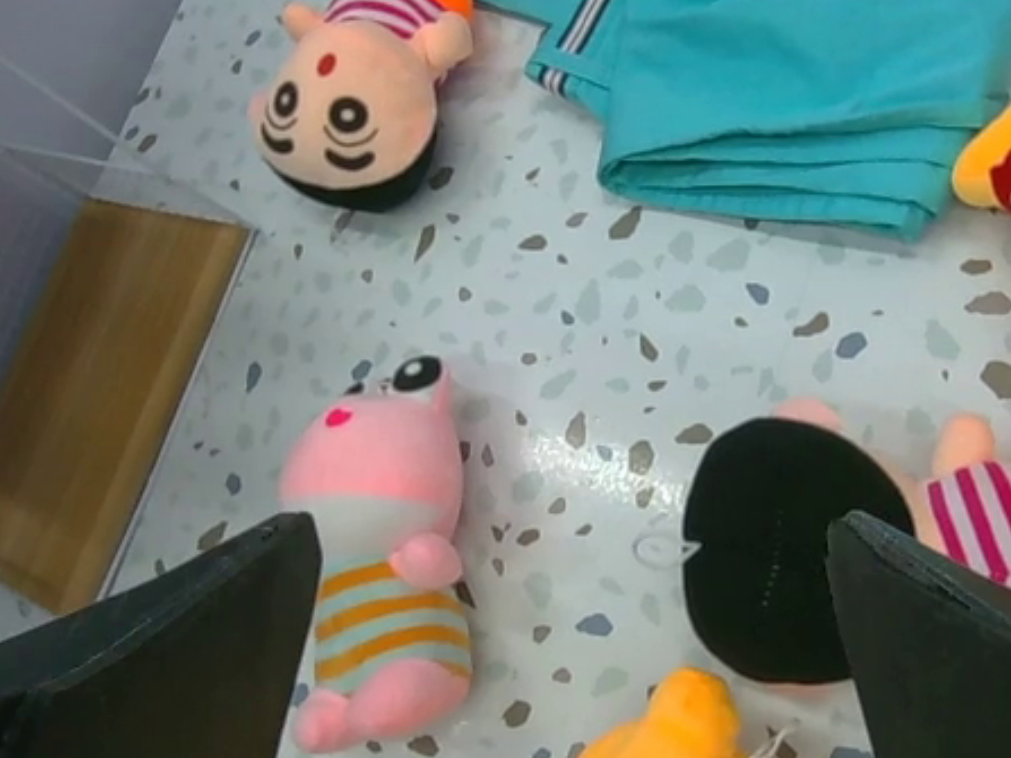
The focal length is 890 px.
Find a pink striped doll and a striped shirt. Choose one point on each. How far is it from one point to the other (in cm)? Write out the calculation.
Pink striped doll: pixel (378, 546), depth ≈ 43.4 cm
Striped shirt: pixel (383, 5), depth ≈ 54.1 cm
Difference in the image plane ≈ 31.6 cm
Depth difference = 54.1 - 43.4 = 10.7 cm
Distance = √(difference in the image plane² + depth difference²) = √(31.6² + 10.7²) = 33.4 cm
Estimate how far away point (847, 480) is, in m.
0.341
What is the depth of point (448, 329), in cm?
54.0
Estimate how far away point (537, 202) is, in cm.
54.0
